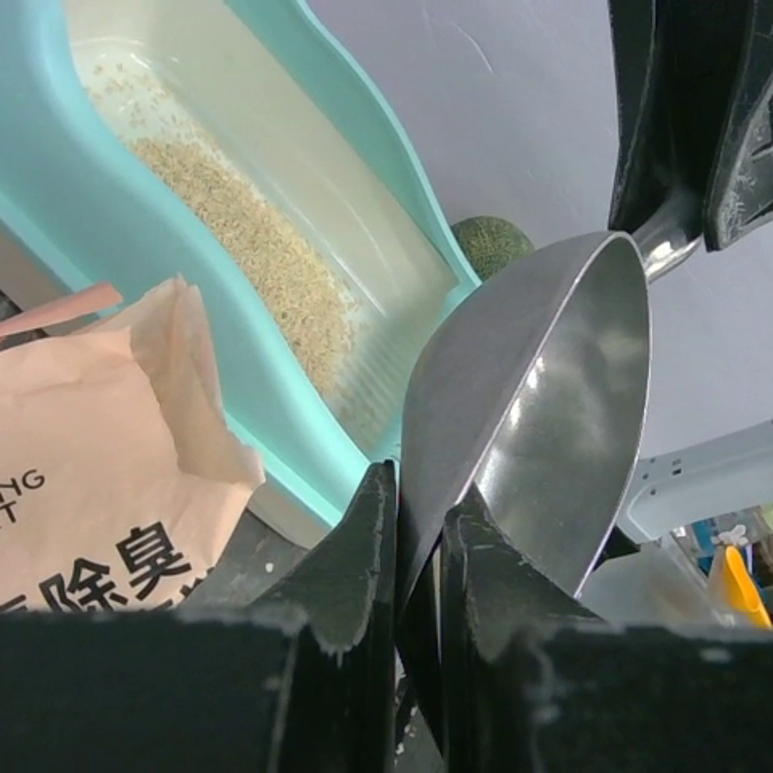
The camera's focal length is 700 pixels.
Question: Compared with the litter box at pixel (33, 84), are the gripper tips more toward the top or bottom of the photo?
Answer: Bottom.

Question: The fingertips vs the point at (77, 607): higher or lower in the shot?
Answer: Higher.

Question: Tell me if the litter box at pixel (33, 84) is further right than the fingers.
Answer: Nope

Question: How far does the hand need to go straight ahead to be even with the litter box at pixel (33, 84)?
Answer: 9.8 in.

